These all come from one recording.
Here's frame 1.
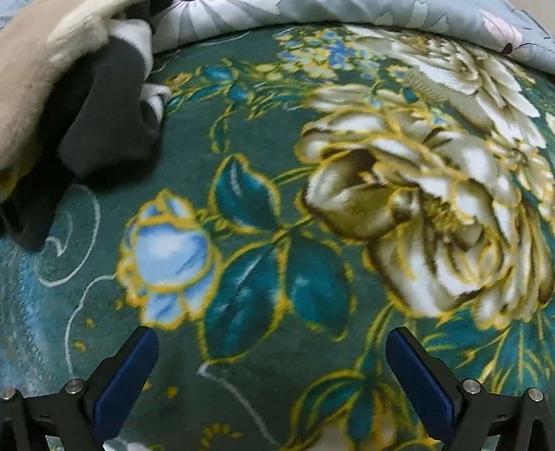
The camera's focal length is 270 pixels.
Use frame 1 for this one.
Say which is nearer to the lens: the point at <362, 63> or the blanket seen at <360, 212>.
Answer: The blanket seen at <360, 212>.
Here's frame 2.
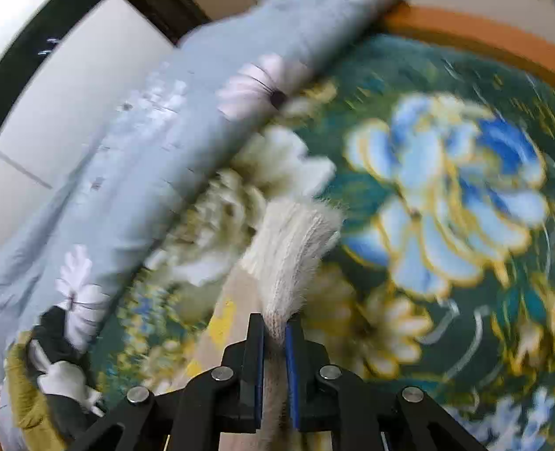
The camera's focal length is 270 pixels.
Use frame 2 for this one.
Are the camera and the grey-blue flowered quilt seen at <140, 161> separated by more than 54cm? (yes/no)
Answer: No.
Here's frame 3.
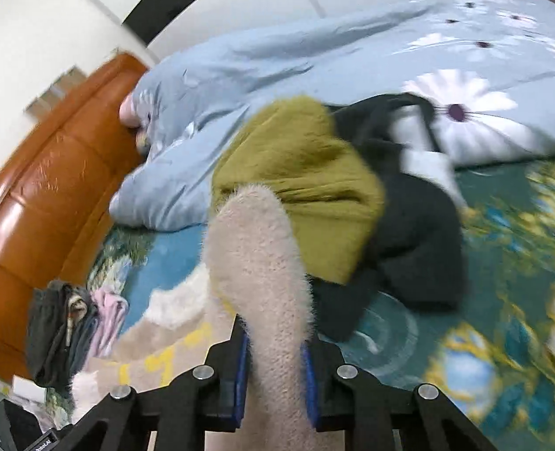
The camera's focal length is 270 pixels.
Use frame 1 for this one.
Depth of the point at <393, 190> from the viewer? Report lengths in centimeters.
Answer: 16.3cm.
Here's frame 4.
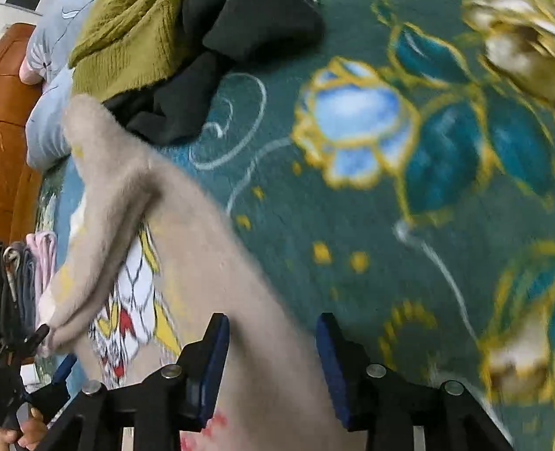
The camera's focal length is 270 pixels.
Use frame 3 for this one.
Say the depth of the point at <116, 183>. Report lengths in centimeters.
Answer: 109.7cm.
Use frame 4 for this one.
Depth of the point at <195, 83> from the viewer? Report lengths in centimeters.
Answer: 19.8cm.
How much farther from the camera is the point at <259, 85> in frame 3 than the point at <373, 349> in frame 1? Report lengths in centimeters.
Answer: 63.8cm.
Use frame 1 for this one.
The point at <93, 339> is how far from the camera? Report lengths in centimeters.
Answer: 13.3cm.
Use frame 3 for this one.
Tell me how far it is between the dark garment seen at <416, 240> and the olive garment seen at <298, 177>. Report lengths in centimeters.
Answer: 14.9cm.
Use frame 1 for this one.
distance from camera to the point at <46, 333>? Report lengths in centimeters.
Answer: 13.3cm.
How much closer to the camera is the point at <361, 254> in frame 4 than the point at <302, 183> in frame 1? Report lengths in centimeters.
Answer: 4.8cm.
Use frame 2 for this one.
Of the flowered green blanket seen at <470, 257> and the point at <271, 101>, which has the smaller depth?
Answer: The flowered green blanket seen at <470, 257>.
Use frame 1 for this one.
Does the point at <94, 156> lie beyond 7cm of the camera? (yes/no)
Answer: Yes.
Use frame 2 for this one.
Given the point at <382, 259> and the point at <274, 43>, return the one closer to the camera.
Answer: The point at <382, 259>.
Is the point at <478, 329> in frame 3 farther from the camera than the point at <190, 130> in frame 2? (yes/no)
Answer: No.
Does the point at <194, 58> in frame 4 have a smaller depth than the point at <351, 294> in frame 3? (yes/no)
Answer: Yes.
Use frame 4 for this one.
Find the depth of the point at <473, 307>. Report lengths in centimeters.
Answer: 8.6cm.
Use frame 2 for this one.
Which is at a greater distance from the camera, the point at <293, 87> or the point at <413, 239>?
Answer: The point at <293, 87>.
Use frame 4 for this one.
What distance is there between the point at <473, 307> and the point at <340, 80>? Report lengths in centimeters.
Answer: 14.1cm.
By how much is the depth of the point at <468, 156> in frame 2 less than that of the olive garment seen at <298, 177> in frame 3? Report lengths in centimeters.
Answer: 11.7cm.
